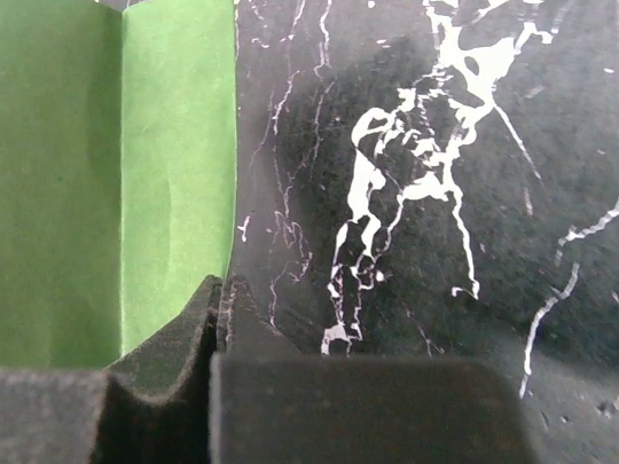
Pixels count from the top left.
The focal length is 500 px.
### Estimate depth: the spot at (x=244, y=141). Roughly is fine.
11 in.

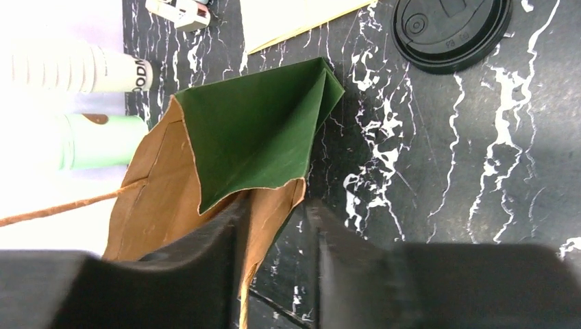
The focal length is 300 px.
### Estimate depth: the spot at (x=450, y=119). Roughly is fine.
11 in.

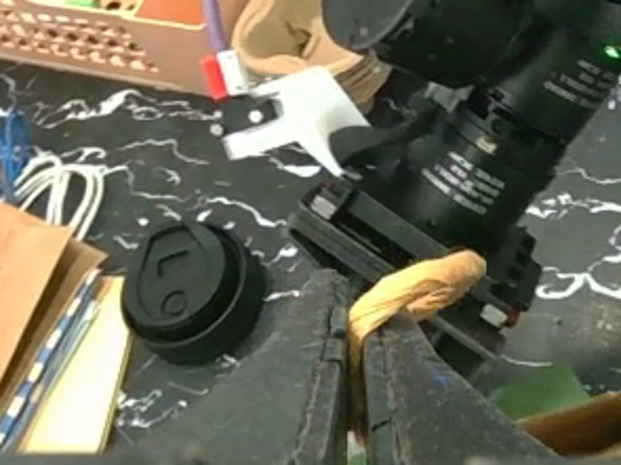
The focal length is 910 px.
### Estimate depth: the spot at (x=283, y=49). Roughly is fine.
24 in.

